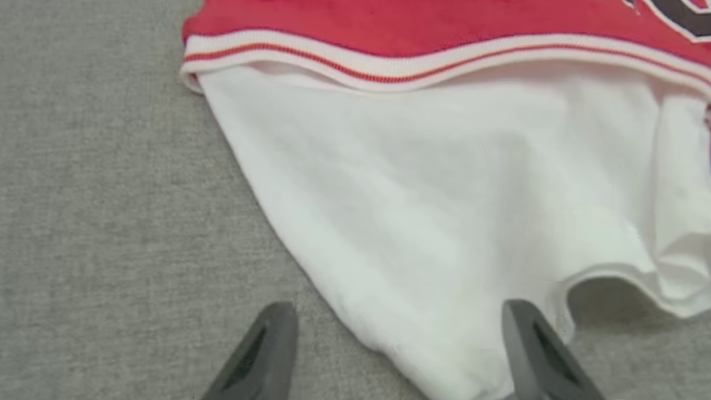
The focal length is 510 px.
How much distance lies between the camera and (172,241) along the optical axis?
0.126 metres

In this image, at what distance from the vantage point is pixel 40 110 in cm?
15.6

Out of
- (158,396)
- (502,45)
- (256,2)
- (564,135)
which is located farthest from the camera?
(256,2)

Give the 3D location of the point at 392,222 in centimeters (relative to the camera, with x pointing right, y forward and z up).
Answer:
(0.9, 12.8, -0.6)

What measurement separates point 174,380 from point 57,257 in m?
0.042

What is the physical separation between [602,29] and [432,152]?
62 mm

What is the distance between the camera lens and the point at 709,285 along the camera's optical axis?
0.104 metres

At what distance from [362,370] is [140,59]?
12.7cm

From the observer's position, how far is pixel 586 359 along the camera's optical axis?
108 millimetres

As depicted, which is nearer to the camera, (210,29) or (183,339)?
(183,339)

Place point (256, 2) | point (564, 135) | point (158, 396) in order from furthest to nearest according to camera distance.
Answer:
point (256, 2)
point (564, 135)
point (158, 396)

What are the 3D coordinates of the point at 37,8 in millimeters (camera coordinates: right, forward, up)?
(-109, 197, 65)

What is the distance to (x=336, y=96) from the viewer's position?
0.154 metres

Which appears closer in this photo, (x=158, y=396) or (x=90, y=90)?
(x=158, y=396)

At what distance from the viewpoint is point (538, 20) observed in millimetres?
158

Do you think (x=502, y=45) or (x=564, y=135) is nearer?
(x=564, y=135)

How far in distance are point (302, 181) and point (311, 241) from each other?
0.063 feet

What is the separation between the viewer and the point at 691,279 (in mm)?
104

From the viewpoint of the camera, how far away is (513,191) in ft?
0.398

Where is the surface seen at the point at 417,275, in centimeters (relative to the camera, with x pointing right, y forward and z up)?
(1.4, 11.9, -1.8)

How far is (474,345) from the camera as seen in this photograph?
0.106 meters

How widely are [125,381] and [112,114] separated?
84 mm

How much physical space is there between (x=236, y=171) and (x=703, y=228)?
113 millimetres
